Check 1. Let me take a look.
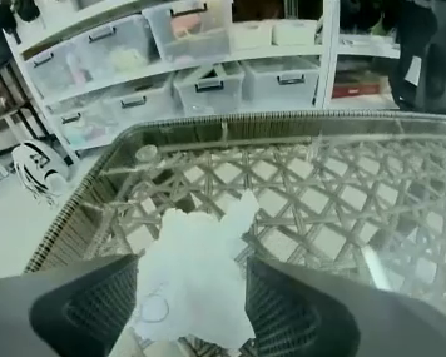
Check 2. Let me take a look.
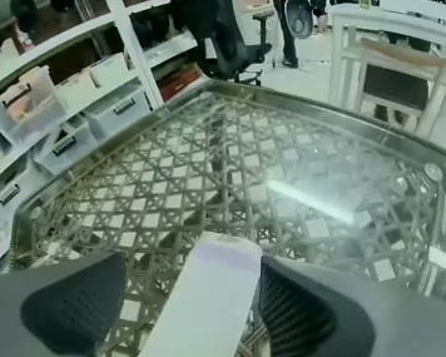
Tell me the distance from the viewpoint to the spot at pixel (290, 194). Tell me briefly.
Approximately 23.9 cm.
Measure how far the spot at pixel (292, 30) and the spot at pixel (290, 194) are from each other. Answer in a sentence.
The distance is about 226.4 cm.
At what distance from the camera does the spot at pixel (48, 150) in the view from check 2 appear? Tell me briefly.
Somewhere near 87.7 cm.
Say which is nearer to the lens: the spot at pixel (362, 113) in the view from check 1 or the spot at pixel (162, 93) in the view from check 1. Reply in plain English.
The spot at pixel (362, 113) in the view from check 1, by the look of it.
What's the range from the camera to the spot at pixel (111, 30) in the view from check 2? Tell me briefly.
124.0 cm.
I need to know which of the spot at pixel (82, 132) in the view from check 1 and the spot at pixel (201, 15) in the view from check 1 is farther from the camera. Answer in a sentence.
The spot at pixel (82, 132) in the view from check 1 sits farther back.
